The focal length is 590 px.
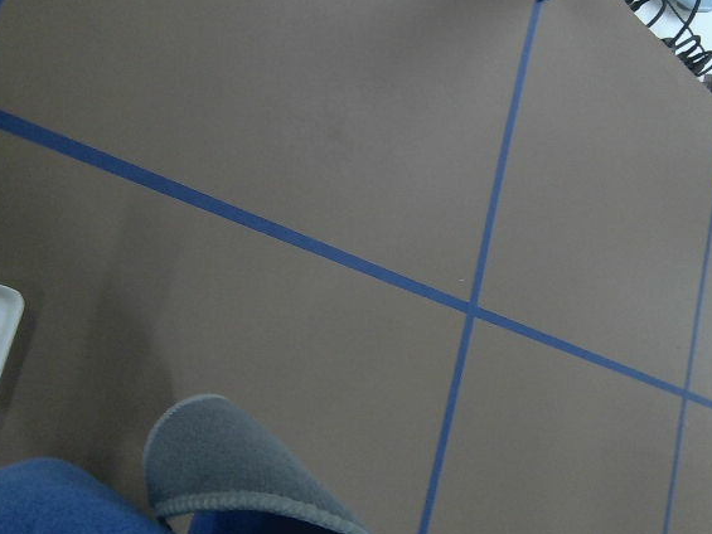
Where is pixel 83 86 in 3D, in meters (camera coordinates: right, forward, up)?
(-0.160, 0.347, 0.106)

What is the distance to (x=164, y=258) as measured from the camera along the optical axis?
0.372 metres

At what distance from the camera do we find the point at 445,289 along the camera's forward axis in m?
0.505

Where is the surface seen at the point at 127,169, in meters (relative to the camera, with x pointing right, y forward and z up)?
(-0.139, 0.360, 0.059)

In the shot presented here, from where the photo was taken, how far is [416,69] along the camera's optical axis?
0.489 meters

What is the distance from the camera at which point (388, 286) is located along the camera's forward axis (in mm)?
471

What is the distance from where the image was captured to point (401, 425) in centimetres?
47.7

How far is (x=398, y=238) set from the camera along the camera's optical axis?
0.477 m

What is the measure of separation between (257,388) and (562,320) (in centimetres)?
33.8

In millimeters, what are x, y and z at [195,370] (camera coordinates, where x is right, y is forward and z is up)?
(-104, 383, -68)

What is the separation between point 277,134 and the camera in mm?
417

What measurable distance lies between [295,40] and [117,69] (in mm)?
129

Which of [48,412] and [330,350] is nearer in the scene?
[48,412]

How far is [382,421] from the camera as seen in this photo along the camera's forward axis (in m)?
0.466

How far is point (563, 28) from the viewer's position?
1.962 feet

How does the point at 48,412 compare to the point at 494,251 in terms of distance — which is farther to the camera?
the point at 494,251

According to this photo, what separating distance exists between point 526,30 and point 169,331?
43.6 centimetres

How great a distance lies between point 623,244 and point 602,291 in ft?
0.212

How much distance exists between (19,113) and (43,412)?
0.168 metres

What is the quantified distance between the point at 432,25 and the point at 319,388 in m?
0.317

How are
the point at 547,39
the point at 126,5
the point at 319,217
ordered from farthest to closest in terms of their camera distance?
the point at 547,39 → the point at 319,217 → the point at 126,5

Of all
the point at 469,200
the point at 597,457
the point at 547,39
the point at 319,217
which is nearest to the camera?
the point at 319,217

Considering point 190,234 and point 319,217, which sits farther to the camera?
point 319,217
